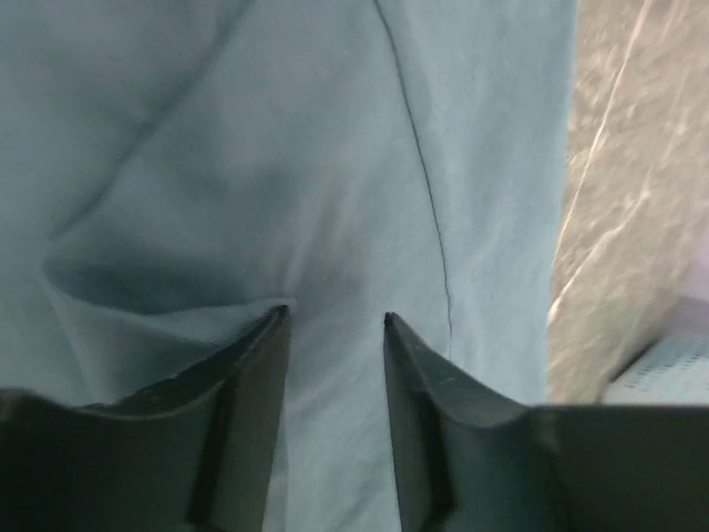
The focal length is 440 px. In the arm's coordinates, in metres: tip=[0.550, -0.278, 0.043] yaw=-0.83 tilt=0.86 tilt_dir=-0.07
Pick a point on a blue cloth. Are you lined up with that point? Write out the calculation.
Blue cloth: at (215, 161)
Spot straight below the gripper: (312, 307)
Gap right in the picture ≈ -0.034 m
Gap up in the picture ≈ 0.055 m
Picture right, in the arm's axes = (cos(yaw), sin(yaw)) = (cos(-0.83), sin(-0.83)) = (0.675, -0.738)
Picture up, in the arm's axes = (-sin(yaw), cos(yaw)) = (0.738, 0.675)
Move = gap right · picture right + gap up · picture up = -0.034 · (0.675, -0.738) + 0.055 · (0.738, 0.675) = (0.018, 0.062) m
New position = tip + move = (0.550, -0.278) + (0.018, 0.062) = (0.568, -0.216) m
Distance to move = √(0.018² + 0.062²) = 0.065 m
Lined up (within 0.02 m)? 0.065 ≥ 0.02, so no
